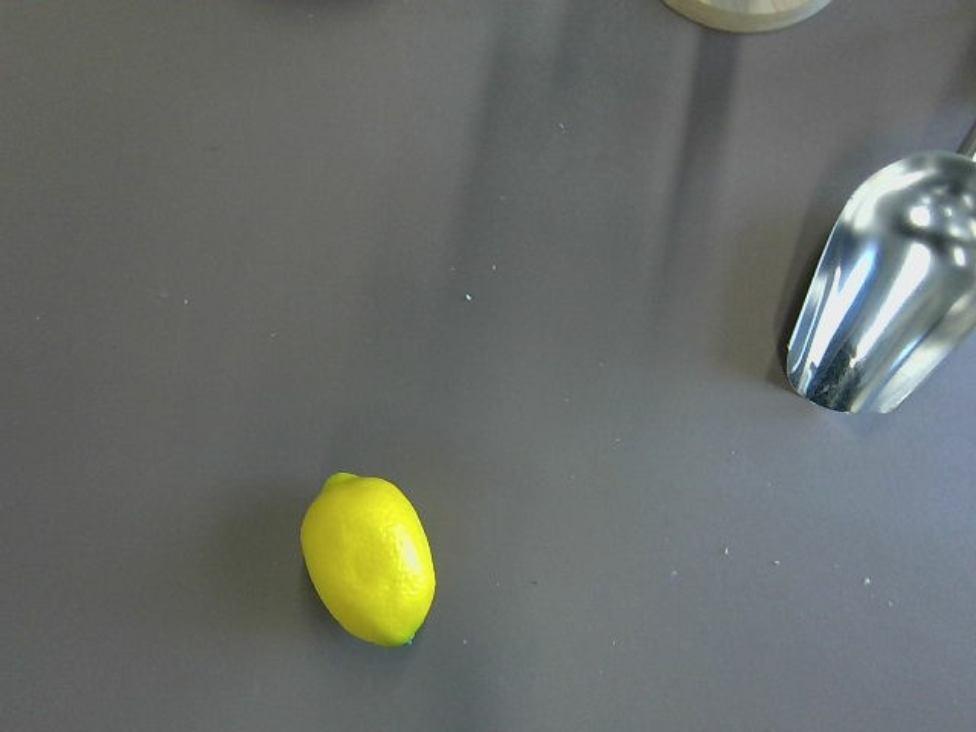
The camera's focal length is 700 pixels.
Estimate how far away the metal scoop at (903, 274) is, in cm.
38.3
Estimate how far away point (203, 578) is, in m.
0.403
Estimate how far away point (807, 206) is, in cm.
42.3
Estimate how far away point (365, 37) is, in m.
0.434
